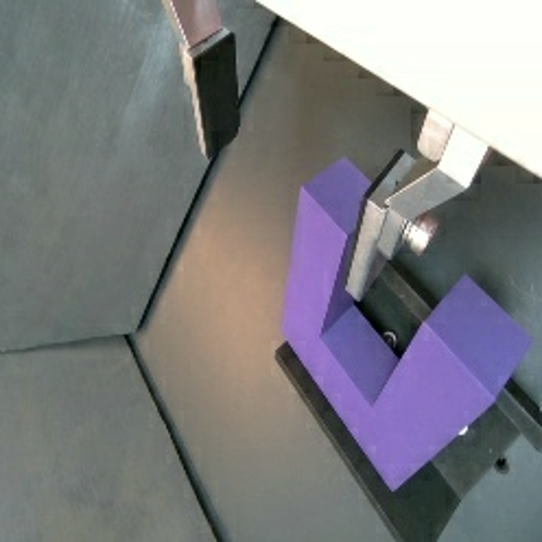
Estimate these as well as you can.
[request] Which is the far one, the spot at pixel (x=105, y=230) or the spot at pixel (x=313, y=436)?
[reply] the spot at pixel (x=105, y=230)
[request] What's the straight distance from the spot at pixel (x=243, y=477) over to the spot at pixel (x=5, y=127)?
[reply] 30.9 cm
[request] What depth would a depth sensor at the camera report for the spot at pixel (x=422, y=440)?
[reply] 15.4 cm
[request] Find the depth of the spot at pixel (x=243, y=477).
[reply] 28.7 cm
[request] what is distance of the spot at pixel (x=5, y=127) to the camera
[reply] 29.4 cm
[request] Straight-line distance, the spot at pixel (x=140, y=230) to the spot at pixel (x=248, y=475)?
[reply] 19.5 cm
